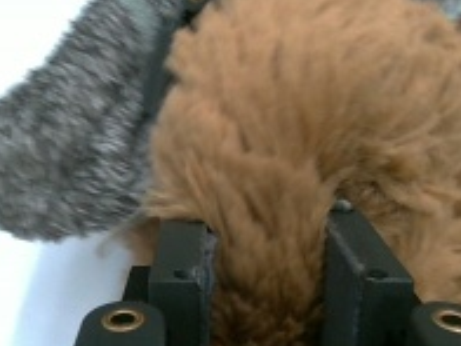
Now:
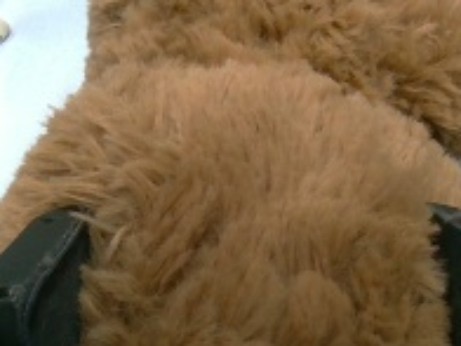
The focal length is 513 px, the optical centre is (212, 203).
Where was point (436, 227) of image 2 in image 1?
on the gripper
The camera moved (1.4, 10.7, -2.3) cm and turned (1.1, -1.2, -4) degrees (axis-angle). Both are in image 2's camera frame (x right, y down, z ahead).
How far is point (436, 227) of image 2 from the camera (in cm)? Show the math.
Same point in image 1: it moves with the camera, so can't triangulate
Depth by eye: about 9.0 cm
